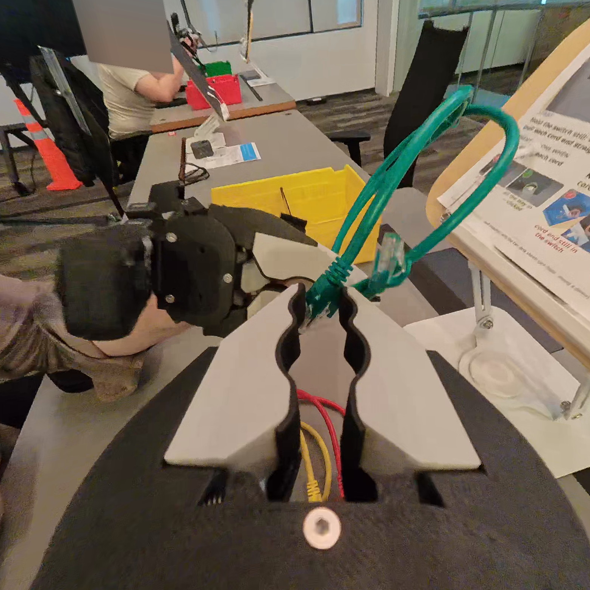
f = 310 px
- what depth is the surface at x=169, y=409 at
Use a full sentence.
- In camera coordinates, the surface at x=169, y=409 has a depth of 3.0in.
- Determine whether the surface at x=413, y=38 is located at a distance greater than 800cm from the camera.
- no
